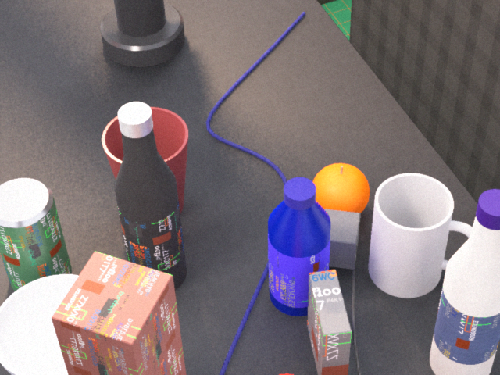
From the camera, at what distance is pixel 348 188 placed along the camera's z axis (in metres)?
1.046

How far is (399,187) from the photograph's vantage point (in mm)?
996

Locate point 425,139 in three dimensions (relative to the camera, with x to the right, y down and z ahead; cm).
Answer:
(21.1, -5.8, 117.2)

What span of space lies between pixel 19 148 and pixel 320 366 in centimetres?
48.4

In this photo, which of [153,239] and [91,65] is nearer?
[153,239]

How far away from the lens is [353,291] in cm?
101.5

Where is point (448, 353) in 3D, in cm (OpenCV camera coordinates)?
(18.5, 15.5, 90.8)

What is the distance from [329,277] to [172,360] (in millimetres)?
173

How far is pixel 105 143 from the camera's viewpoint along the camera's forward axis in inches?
40.53

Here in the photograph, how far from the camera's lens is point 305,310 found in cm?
99.3

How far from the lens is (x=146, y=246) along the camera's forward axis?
37.94 inches

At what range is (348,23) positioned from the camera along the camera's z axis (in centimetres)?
272.7

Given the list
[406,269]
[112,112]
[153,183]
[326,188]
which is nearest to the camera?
[153,183]

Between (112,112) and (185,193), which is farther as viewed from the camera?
(112,112)

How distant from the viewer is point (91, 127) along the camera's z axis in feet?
3.945

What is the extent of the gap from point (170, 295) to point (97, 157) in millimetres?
406

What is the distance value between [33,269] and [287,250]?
26.2 cm
